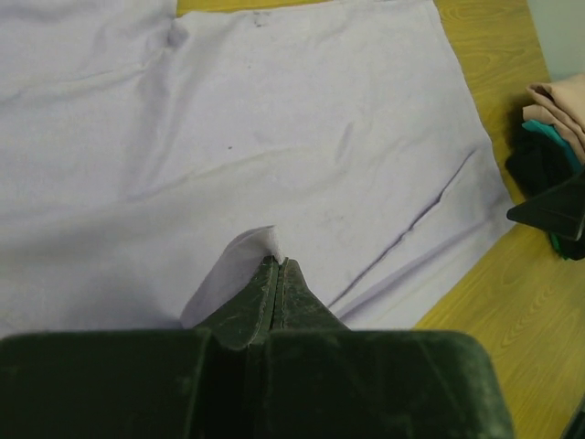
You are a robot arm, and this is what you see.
Input: The surface at (x=448, y=370) and the lavender t-shirt at (x=320, y=183): distance?
[A] 161 millimetres
[B] 314 millimetres
Output: [B]
Input: what depth is the surface at (x=261, y=302) at
[A] 49 millimetres
[B] 94 millimetres
Output: [B]
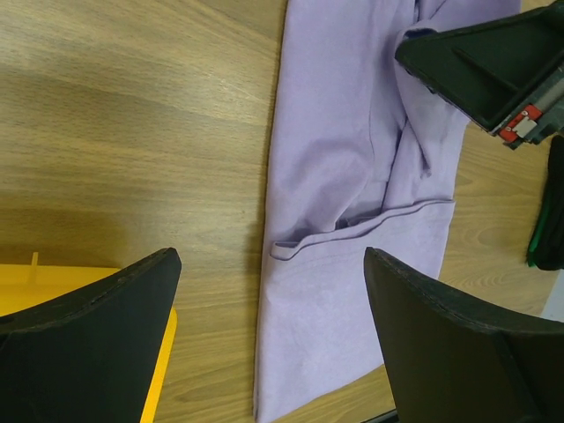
Input: The shirt at (x=352, y=176) and the surface at (x=230, y=93): distance?
[A] 159 millimetres
[B] 108 millimetres
Output: [B]
Input: what depth is the surface at (x=292, y=372) at
[A] 301 millimetres
[B] 151 millimetres
[C] 600 millimetres
Output: [A]
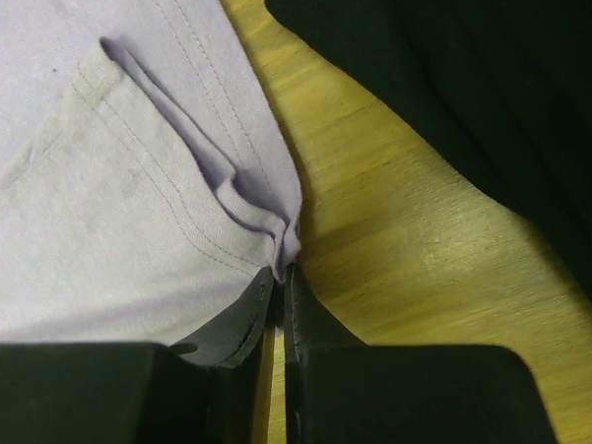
Input: The hem at (x=274, y=232) and the surface at (x=367, y=380): distance?
[A] 233 millimetres
[B] 115 millimetres
[C] 472 millimetres
[D] 57 millimetres
Output: [B]
Input: what depth is the hem at (x=274, y=232) at
[A] 71 millimetres
[B] 146 millimetres
Output: [B]
